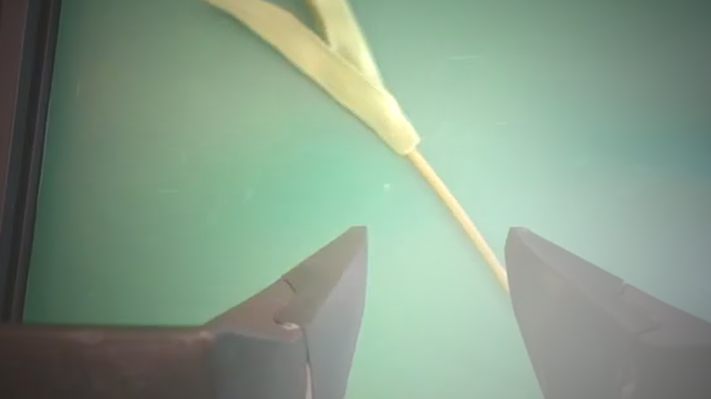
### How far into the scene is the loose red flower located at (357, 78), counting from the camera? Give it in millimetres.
Estimated at 175 millimetres.

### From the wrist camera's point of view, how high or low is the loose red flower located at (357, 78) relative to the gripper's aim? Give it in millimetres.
Estimate: 33 millimetres up.

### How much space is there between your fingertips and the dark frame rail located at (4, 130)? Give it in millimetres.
Close to 164 millimetres.

